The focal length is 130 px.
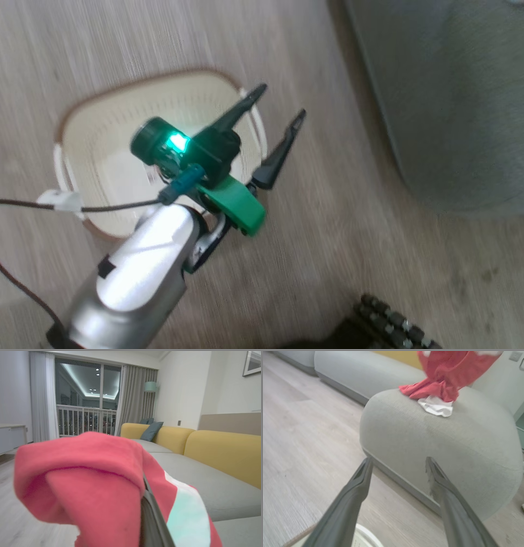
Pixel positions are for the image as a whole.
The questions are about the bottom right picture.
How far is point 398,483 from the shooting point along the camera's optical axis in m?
0.636

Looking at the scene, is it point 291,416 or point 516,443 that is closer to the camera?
point 516,443

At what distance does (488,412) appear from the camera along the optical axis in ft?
1.730

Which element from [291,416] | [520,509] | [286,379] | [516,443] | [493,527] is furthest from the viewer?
[286,379]

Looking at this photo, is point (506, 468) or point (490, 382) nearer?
point (506, 468)

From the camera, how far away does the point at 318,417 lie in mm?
926

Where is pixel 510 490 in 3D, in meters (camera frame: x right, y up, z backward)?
(0.309, -0.112, -0.325)

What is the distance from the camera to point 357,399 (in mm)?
1197

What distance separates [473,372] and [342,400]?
1.117 m

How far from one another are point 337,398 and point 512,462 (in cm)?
130.7

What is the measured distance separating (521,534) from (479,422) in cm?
58.8

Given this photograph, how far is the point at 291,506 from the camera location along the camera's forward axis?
0.477 meters

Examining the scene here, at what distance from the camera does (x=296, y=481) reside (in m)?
0.547

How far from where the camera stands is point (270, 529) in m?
0.412

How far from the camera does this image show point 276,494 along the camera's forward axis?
0.494 meters

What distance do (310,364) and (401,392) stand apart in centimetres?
150.1

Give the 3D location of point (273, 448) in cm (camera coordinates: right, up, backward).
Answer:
(-57.0, 0.2, -64.9)
